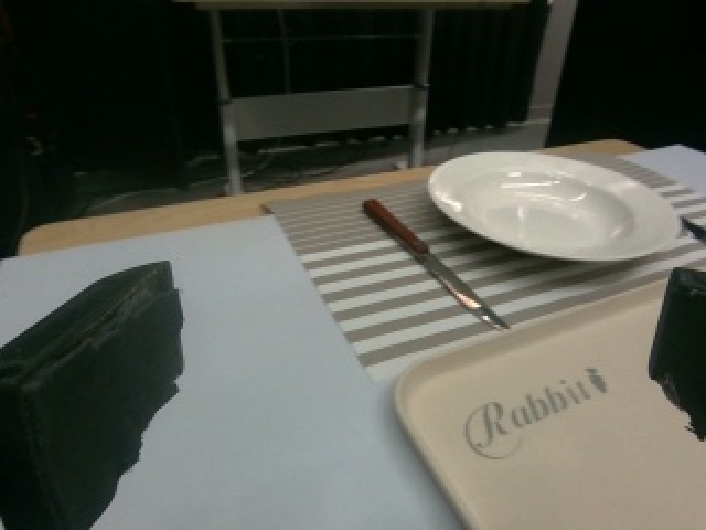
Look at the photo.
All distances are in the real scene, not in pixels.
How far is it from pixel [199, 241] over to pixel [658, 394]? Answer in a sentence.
My estimate is 35.4 centimetres.
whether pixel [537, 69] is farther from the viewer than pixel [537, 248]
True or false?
true
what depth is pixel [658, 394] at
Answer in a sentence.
I'd estimate 27.1 centimetres.
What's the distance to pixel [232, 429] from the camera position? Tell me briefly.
25.5 centimetres or so.
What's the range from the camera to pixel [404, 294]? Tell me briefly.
Roughly 35.2 centimetres.
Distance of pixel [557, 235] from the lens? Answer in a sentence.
I'd say 41.8 centimetres.
